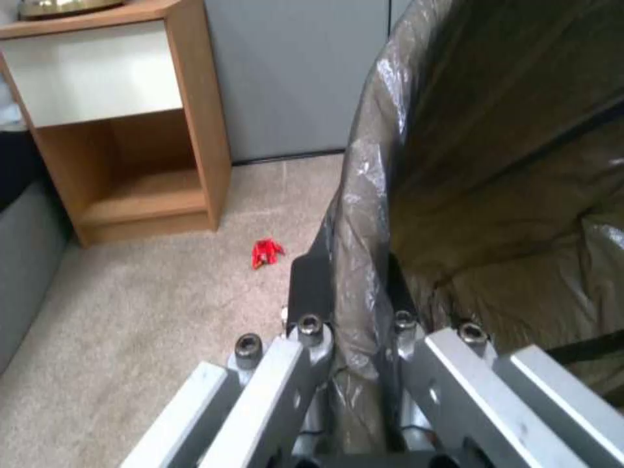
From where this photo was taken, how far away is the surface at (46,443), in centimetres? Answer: 56 cm
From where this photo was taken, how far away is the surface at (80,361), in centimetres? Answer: 68 cm
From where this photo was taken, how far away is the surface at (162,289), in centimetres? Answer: 81 cm
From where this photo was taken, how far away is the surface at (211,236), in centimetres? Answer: 94 cm
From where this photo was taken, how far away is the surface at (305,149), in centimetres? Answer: 122 cm
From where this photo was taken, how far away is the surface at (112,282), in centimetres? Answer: 84 cm
